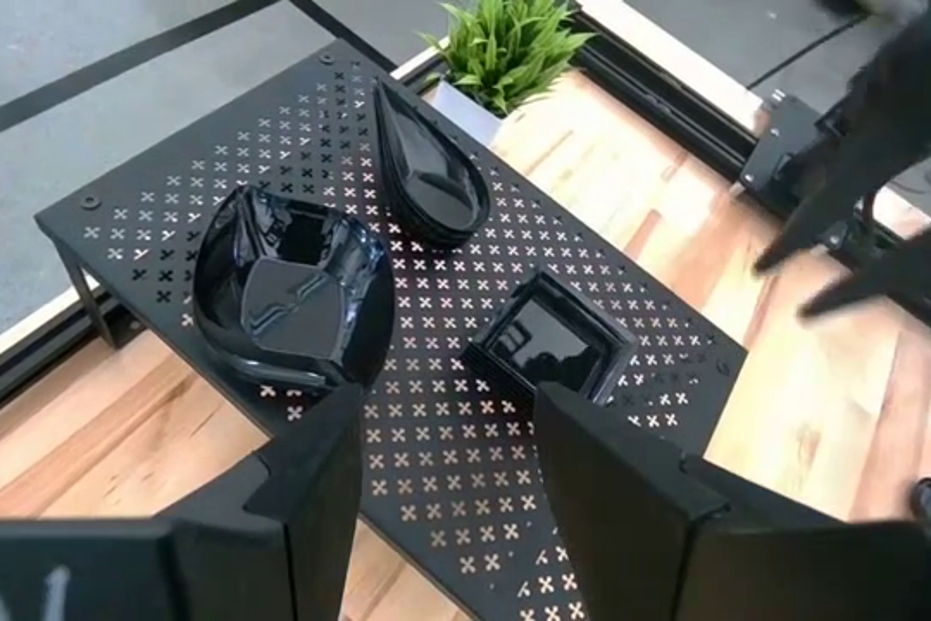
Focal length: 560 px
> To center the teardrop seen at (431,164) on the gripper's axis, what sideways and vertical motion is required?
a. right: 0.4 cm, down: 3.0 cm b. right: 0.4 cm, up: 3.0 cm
b. right: 0.4 cm, up: 3.0 cm
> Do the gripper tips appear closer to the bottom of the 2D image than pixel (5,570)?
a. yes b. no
b. no
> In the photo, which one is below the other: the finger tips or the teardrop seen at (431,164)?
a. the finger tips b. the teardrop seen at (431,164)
a. the finger tips
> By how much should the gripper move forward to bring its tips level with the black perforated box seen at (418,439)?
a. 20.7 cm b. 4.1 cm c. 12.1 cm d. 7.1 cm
c. 12.1 cm
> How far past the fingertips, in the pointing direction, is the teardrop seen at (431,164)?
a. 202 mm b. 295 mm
a. 202 mm
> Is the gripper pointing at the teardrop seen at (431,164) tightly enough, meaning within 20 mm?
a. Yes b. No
b. No
